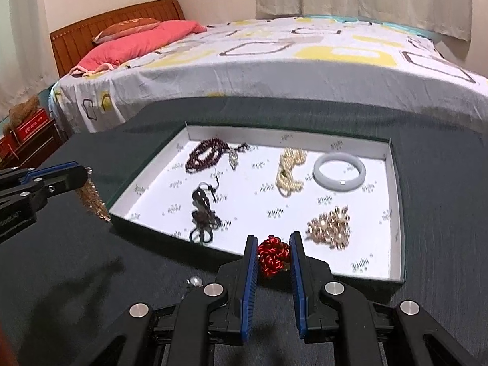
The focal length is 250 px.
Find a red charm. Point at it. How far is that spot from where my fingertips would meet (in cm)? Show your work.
Where the fingertips would meet: at (276, 249), depth ~ 12.9 cm
Red charm: at (274, 253), depth ~ 11.8 cm
Ahead = object depth - fingertip depth = 11.8 - 12.9 = -1.1 cm
Right of the fingertips ~ -0.1 cm
Down from the fingertips ~ -0.1 cm
Total distance = sqrt(ahead**2 + right**2 + down**2) = sqrt((-1.1)**2 + (-0.1)**2 + (-0.1)**2) = 1.1 cm
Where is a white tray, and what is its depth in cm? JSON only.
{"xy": [156, 201], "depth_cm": 29.6}
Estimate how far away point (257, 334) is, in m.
0.172
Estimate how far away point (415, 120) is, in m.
0.434
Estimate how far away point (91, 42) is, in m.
1.093
